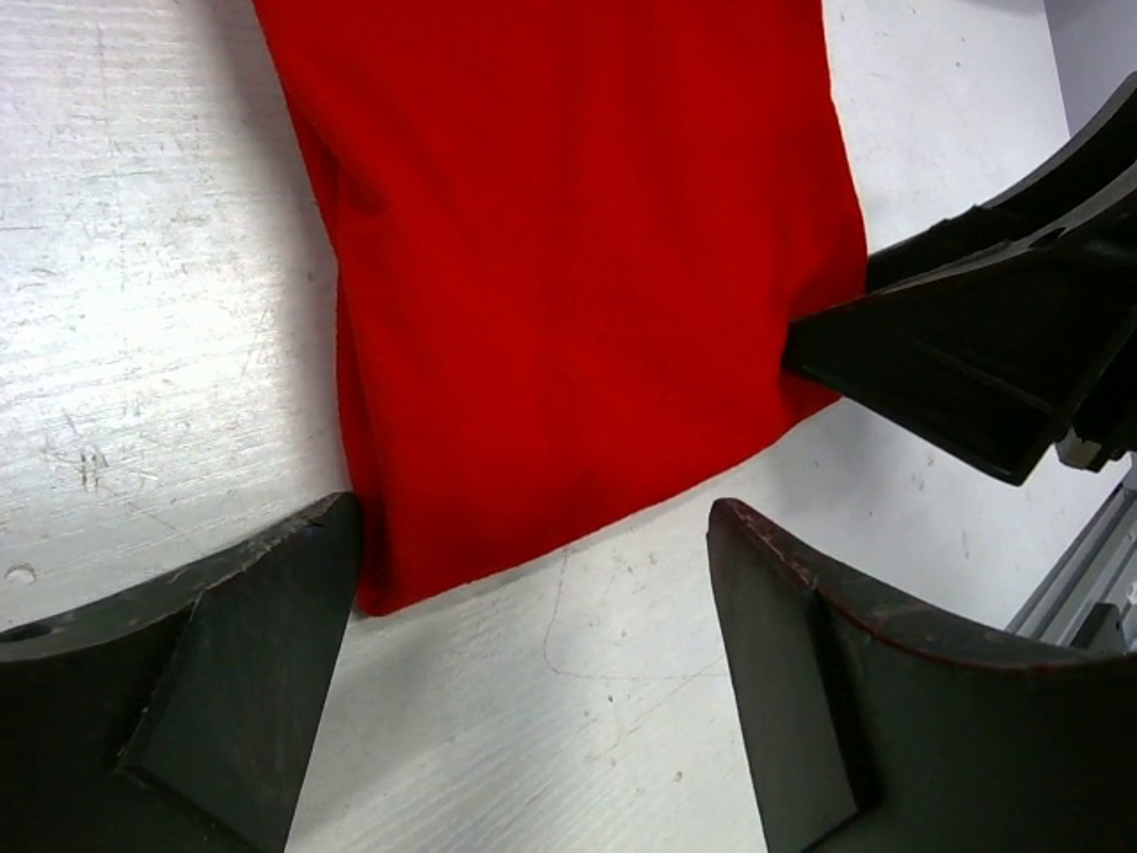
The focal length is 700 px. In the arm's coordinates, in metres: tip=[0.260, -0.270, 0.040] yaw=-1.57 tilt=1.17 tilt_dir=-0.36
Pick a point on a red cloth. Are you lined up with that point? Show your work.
Red cloth: at (587, 199)
Spot straight below the gripper: (493, 513)
Offset right in the image ≈ 0.024 m
Offset up in the image ≈ 0.083 m
Image right, in the arm's axes = (cos(yaw), sin(yaw)) = (cos(-1.57), sin(-1.57)) = (0.001, -1.000)
Image up, in the arm's axes = (-sin(yaw), cos(yaw)) = (1.000, 0.001)
Move = offset right × image right + offset up × image up = 0.024 × (0.001, -1.000) + 0.083 × (1.000, 0.001) = (0.083, -0.024) m
New position = tip + move = (0.260, -0.270) + (0.083, -0.024) = (0.343, -0.294) m
Distance to move = √(0.083² + (-0.024)²) = 0.086 m
Lined up (within 0.02 m)? 0.086 ≥ 0.02, so no
